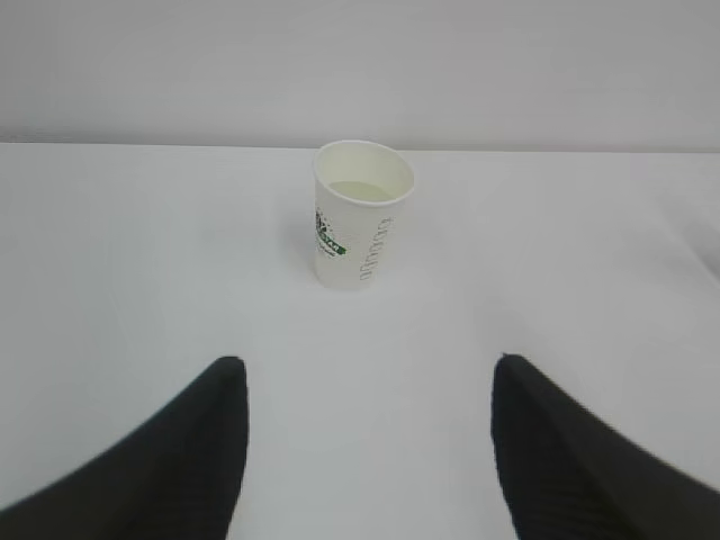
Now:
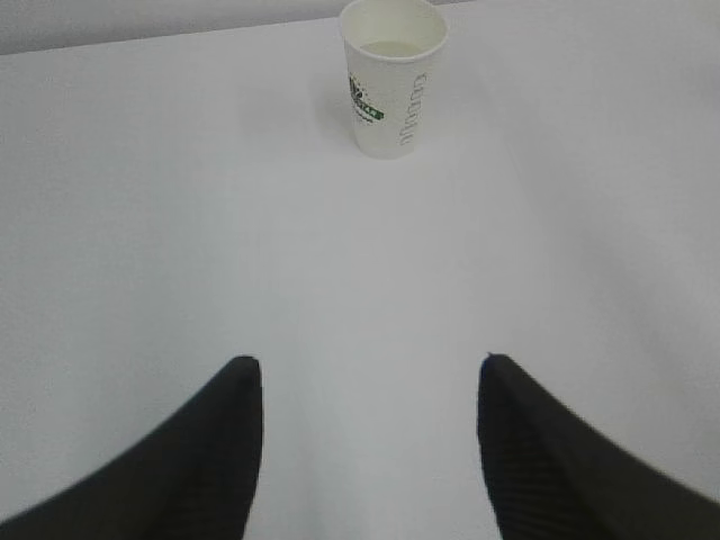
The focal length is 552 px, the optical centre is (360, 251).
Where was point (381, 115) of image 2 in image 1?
[344, 250]
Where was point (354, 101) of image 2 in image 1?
[319, 234]
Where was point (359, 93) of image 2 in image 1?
[324, 228]
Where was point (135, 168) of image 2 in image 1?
[80, 275]
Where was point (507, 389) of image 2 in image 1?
on the gripper
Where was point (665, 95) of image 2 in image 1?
[610, 260]
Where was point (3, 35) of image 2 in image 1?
out of view
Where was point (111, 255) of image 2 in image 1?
[33, 369]
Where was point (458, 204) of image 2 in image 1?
[412, 347]
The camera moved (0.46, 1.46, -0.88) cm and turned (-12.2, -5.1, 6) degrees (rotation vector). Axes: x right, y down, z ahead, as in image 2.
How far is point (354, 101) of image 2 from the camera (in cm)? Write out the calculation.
Same point in image 1: (319, 234)
Lens distortion: small
Without the rotation = (319, 234) rotated by (12.2, 5.1, -6) degrees = (360, 116)
Parallax in y = 116 - 101 = 15 px
Pixels from centre = 116 - 251 = -135 px
Depth = (focal length · move down - pixels from centre · move ahead) / parallax = (552 · 1.46 - (-135) · (-0.88)) / 15 = (805.92 - 118.8) / 15 = 687.12 / 15 = 45.8 cm
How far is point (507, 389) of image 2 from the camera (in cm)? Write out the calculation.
Same point in image 1: it moves with the camera, so can't triangulate
Depth by eye ≈ 9.7 cm
